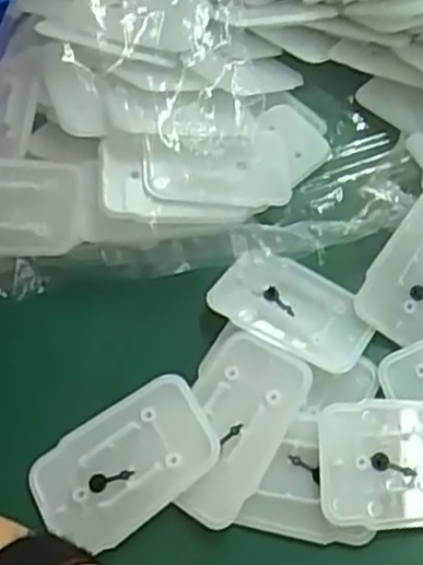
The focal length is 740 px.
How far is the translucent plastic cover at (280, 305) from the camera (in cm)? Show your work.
Opposite edges: (224, 273), (366, 344)
True size: about 6.9 cm
Size in pixels = sqrt((366 - 224)^2 + (344 - 273)^2) = 159 px
Distance from the camera = focal length * true size / size in pixels = 740 * 6.9 / 159 = 32.1 cm
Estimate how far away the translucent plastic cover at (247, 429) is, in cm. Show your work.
Opposite edges: (274, 346), (182, 510)
True size: about 7.2 cm
Size in pixels = sqrt((274 - 182)^2 + (510 - 346)^2) = 188 px
Distance from the camera = focal length * true size / size in pixels = 740 * 7.2 / 188 = 28.3 cm
